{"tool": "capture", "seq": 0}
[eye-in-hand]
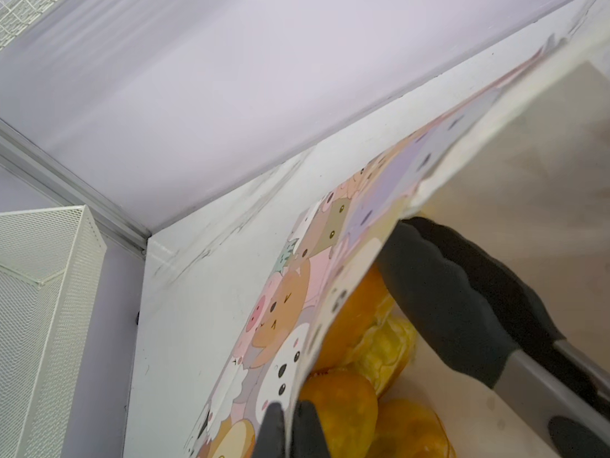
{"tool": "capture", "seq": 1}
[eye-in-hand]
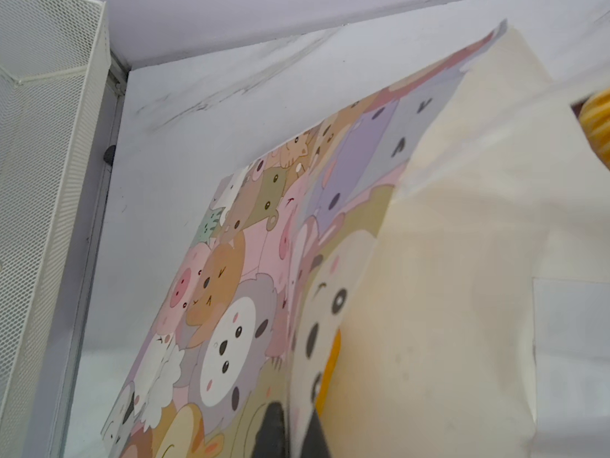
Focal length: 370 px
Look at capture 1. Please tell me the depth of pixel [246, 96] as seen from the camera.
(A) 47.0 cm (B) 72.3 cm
A
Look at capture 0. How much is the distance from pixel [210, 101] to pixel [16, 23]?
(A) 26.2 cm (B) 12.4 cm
A
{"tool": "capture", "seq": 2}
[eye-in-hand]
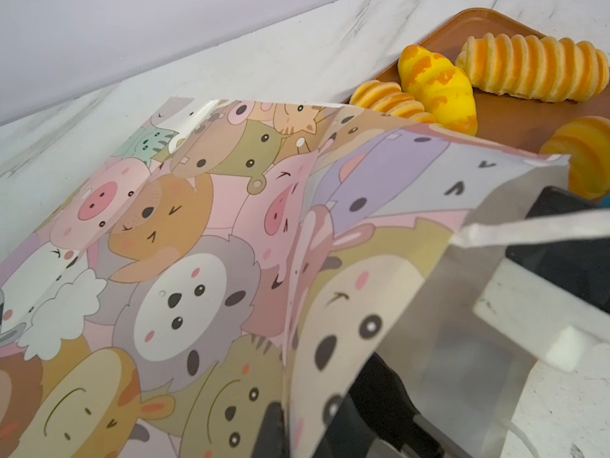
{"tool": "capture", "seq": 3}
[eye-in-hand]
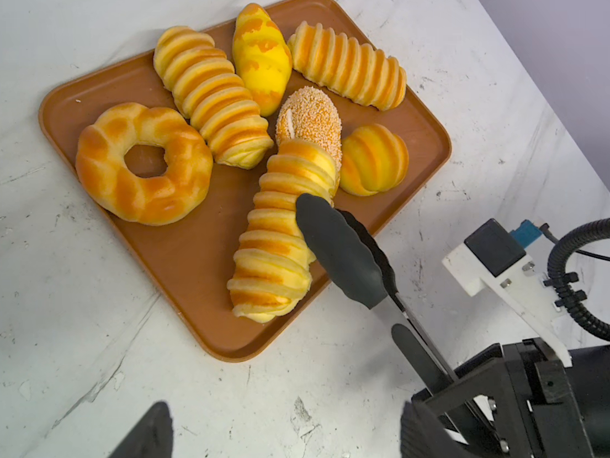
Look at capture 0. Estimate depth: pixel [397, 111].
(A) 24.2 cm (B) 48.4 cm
B
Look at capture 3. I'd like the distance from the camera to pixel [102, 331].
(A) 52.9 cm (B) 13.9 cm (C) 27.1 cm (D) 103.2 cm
C
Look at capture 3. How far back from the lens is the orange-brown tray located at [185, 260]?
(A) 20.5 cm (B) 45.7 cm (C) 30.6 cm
C
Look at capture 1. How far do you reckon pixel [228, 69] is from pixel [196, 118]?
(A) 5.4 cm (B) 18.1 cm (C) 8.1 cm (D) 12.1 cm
C
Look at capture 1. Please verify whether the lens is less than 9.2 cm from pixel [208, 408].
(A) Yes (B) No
B
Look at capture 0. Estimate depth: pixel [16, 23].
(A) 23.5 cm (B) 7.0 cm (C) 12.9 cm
A
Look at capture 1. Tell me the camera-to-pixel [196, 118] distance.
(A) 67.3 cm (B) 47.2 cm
B
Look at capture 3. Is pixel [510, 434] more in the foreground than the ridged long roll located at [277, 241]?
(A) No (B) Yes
B
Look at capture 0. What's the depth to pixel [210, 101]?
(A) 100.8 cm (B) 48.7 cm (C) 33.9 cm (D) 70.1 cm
B
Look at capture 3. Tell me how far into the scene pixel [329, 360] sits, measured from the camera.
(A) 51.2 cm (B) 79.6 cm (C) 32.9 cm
C
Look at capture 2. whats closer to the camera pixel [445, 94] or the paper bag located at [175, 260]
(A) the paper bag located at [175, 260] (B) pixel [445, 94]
A
